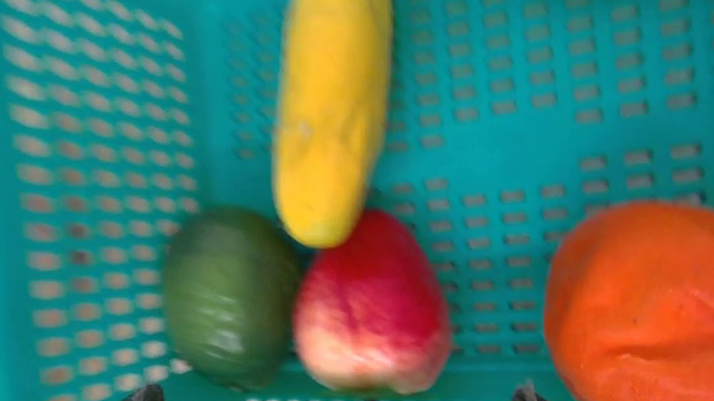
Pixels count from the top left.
For a robot that picked up the red apple, which way would it carry it to reach the orange round, left or right in the frame? right
In the wrist camera image, does the orange round need to be moved right or left to be at the long yellow banana? left
Considering only the image's vertical axis, to reach the orange round, which way does the long yellow banana need to move? down
Fingers open to 40 mm. Is the red apple too wide for them? Reply YES or NO. YES
Compared to the red apple, is the long yellow banana down or up on screen? up
